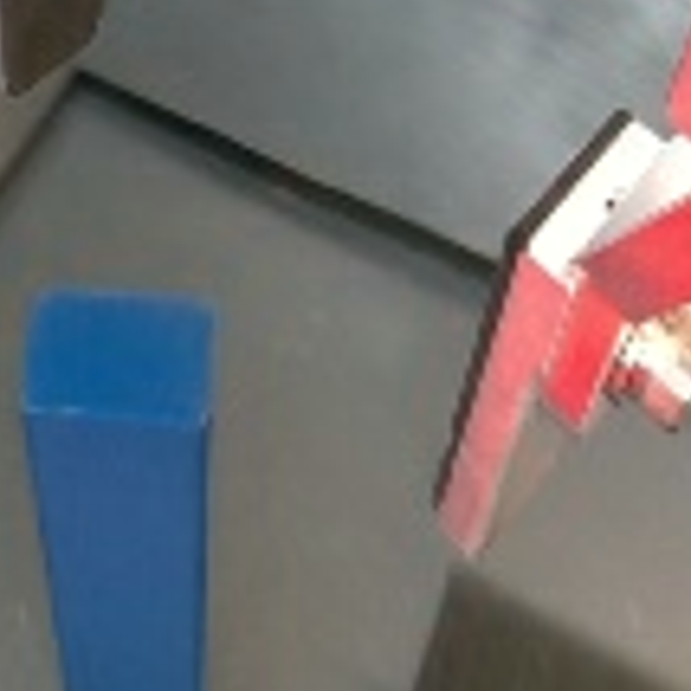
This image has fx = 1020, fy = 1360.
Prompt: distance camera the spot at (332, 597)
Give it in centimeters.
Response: 32.6 cm

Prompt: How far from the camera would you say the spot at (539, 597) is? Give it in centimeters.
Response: 33.7 cm

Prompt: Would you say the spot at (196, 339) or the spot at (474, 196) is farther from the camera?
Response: the spot at (474, 196)

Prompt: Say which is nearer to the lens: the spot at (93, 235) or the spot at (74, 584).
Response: the spot at (74, 584)

